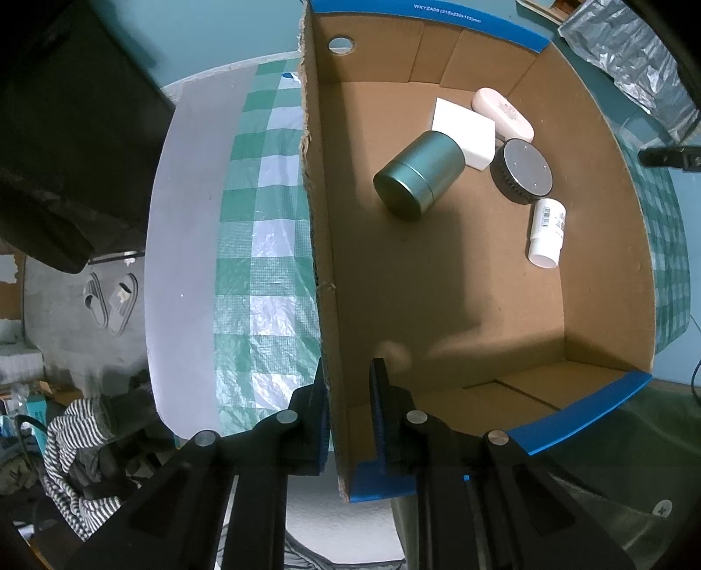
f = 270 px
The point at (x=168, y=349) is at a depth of 19 cm.
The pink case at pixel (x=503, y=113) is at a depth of 18 cm.
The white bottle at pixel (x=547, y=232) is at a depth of 18 cm.
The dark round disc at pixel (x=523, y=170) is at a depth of 18 cm.
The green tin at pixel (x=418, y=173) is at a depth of 16 cm.
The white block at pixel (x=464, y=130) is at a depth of 18 cm.
